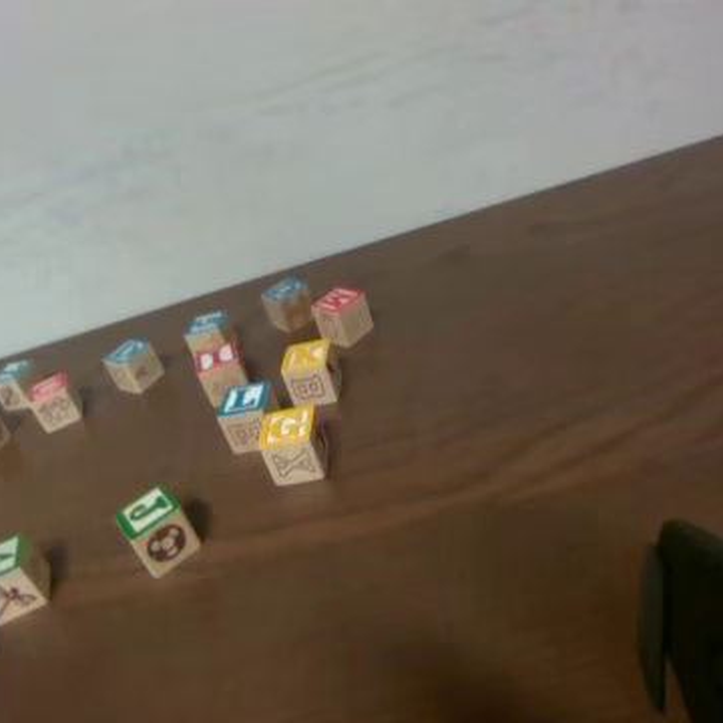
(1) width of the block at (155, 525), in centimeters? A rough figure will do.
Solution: 3
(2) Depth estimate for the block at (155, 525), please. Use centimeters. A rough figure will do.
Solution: 33
